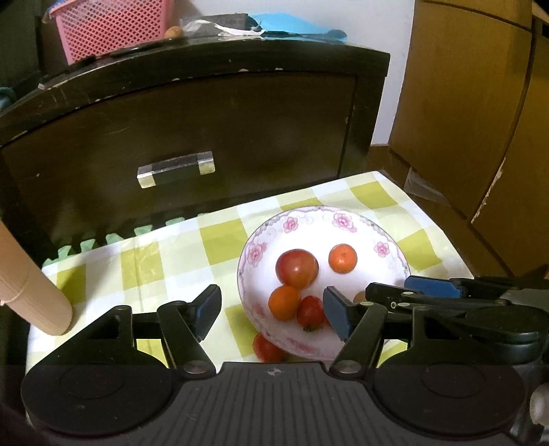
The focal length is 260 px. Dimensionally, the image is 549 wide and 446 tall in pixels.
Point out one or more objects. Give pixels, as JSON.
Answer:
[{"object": "clear drawer handle", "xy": [176, 168]}]

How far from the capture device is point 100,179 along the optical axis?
9.99 inches

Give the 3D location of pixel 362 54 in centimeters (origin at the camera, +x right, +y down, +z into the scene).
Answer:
(10.8, -21.4, 24.2)

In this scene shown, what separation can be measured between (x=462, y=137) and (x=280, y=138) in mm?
620

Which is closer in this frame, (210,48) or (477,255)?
(210,48)

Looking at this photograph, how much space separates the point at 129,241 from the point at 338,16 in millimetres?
747

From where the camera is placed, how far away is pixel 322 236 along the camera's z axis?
0.311 metres

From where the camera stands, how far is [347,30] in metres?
0.548

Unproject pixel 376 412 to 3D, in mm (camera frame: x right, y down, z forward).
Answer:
(22, 40, 42)

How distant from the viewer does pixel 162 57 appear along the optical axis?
187mm

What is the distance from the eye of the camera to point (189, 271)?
0.286m

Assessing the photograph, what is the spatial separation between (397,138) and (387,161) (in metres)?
0.118

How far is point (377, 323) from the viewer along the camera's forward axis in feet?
0.280

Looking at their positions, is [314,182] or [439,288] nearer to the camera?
[439,288]

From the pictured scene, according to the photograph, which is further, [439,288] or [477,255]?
[477,255]

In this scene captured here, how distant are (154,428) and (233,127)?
286mm

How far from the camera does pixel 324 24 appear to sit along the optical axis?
1.716 feet

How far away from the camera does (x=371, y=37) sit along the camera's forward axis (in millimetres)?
575
